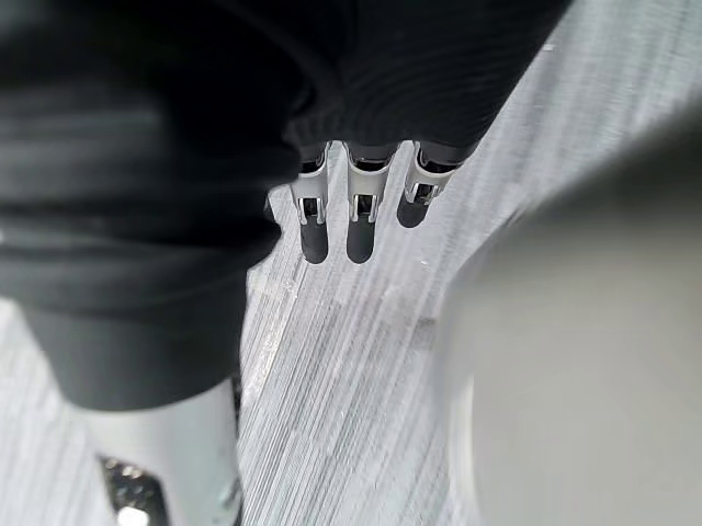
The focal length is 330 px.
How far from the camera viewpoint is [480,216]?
1.745 ft

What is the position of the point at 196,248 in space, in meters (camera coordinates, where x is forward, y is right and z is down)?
(0.050, -0.022, -0.004)

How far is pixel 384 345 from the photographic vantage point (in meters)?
0.581

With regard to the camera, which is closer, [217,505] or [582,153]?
[217,505]

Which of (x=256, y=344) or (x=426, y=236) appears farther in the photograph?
(x=256, y=344)

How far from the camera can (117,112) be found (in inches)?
1.57

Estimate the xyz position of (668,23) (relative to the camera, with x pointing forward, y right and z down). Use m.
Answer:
(0.451, 0.467, -0.359)

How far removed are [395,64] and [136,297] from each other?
0.199 feet

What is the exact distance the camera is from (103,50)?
0.121 ft

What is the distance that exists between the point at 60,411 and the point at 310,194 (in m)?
1.322

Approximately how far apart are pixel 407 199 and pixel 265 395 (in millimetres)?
614

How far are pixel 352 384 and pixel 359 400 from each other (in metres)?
0.030

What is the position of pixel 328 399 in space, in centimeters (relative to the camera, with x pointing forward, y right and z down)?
(61.5, -2.4, 23.1)

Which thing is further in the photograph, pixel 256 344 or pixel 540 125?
pixel 256 344

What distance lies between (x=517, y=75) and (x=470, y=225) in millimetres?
498

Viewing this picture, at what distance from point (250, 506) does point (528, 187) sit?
0.771m

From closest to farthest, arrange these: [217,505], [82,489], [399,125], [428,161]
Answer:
[217,505] → [399,125] → [428,161] → [82,489]

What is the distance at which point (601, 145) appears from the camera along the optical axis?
1.550 ft

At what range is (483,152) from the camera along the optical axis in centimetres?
54.3

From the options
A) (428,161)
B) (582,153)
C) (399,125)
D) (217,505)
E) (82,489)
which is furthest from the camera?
(82,489)

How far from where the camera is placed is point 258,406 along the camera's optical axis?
0.682 m

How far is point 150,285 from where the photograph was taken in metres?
0.049

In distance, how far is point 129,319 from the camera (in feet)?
0.161
